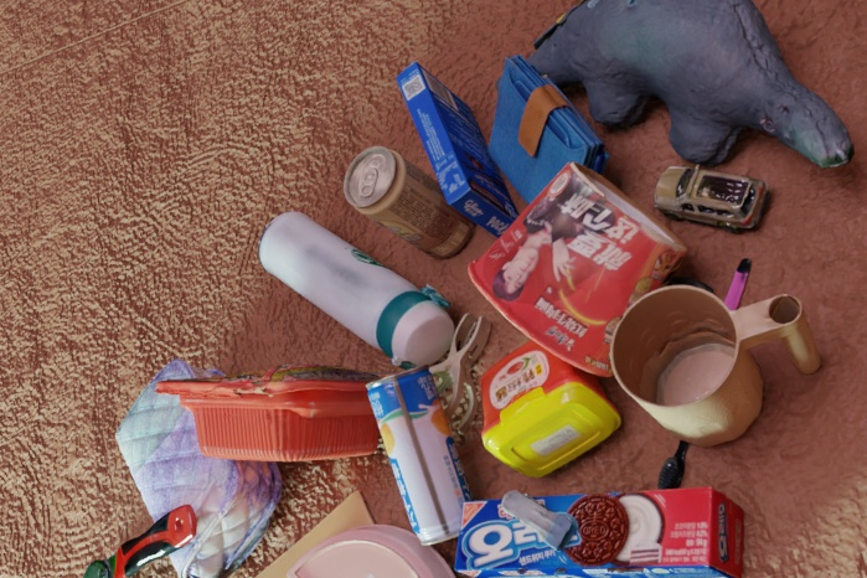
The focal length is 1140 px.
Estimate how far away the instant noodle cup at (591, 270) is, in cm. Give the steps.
Edge pixels: (470, 262), (611, 374)
Actual size across the line of sight ≈ 13.1 cm
Size in pixels = √((611 - 470)² + (374 - 262)²) = 180 px
Depth = focal length × actual size / size in pixels = 1140 × 13.1 / 180 = 83.0 cm
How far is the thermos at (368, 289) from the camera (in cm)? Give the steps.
Edge pixels: (268, 223), (447, 353)
Actual size across the line of sight ≈ 19.8 cm
Size in pixels = √((447 - 268)² + (353 - 223)²) = 221 px
Depth = focal length × actual size / size in pixels = 1140 × 19.8 / 221 = 102.1 cm
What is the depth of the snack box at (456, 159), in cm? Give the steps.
Edge pixels: (413, 62), (497, 235)
Actual size across the line of sight ≈ 16.6 cm
Size in pixels = √((497 - 413)² + (235 - 62)²) = 192 px
Depth = focal length × actual size / size in pixels = 1140 × 16.6 / 192 = 98.6 cm
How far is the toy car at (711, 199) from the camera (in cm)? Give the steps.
Edge pixels: (656, 185), (765, 209)
Actual size across the line of sight ≈ 8.4 cm
Size in pixels = √((765 - 656)² + (209 - 185)²) = 112 px
Depth = focal length × actual size / size in pixels = 1140 × 8.4 / 112 = 85.5 cm
